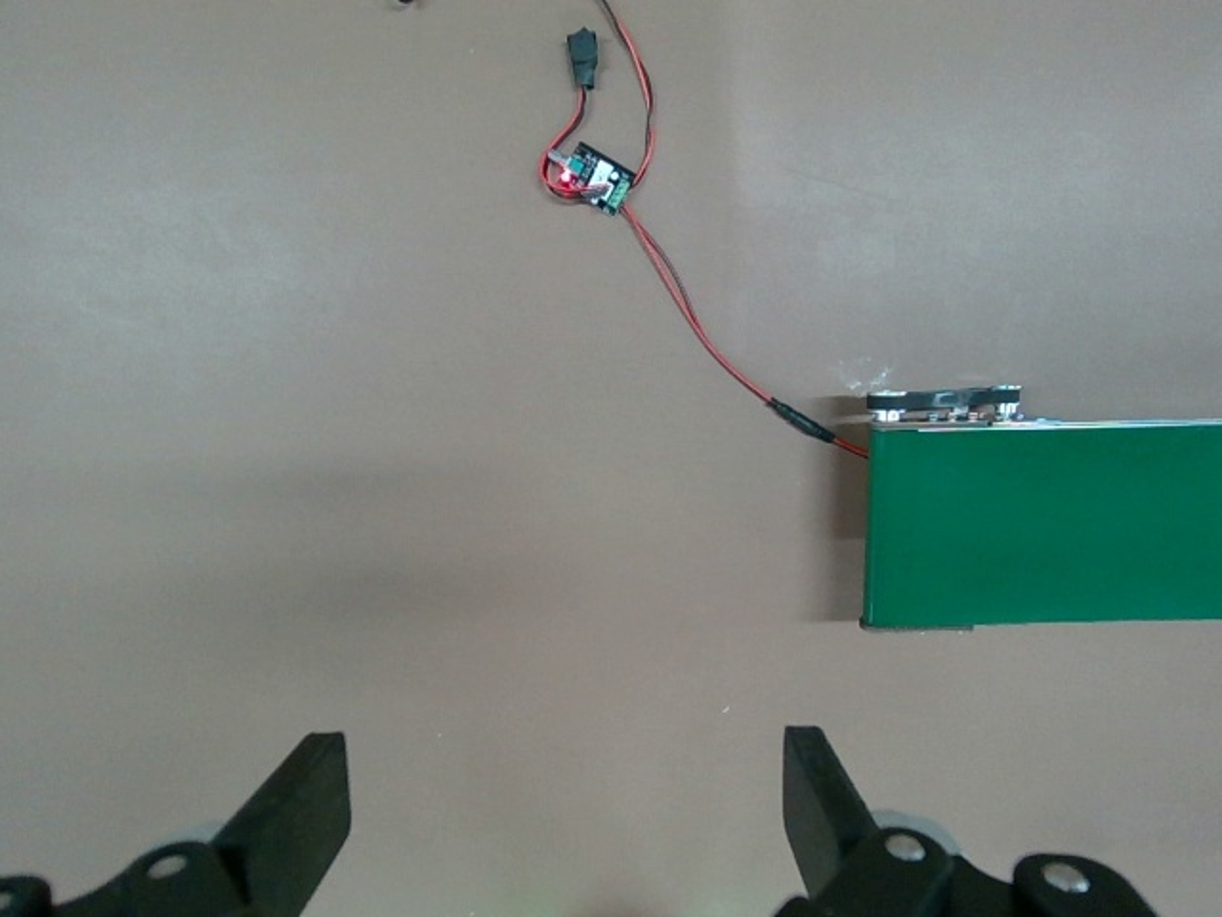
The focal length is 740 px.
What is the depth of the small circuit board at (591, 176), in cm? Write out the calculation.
Real span: about 4.9 cm
Edge pixels: (568, 162), (625, 196)
Span in the image = sqrt((625 - 568)^2 + (196 - 162)^2) = 66 px
Depth = focal length * real span / span in the image = 740 * 4.9 / 66 = 54.9 cm
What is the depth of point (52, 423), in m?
0.597
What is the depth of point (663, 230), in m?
0.568
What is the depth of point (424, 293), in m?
0.578
